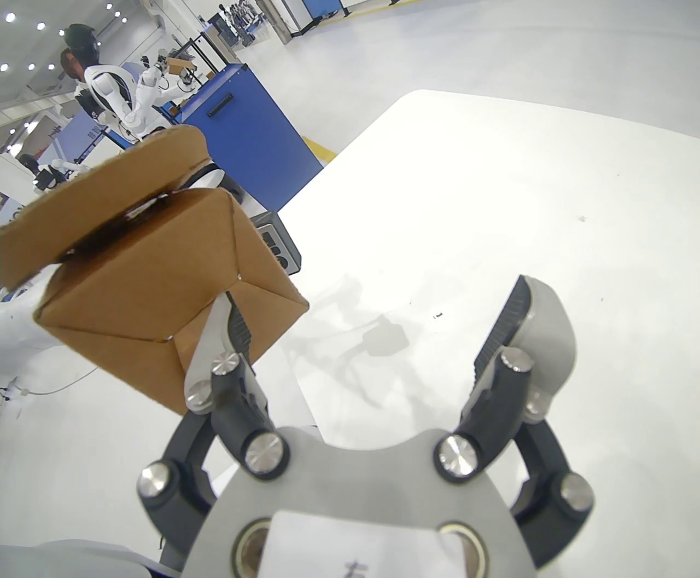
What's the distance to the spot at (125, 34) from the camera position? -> 403.7 cm.
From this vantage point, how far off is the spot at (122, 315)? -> 9.6 cm.
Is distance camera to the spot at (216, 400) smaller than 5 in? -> Yes.
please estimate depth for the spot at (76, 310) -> 8.4 cm.
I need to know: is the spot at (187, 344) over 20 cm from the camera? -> No.
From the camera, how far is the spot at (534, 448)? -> 7.2 cm.
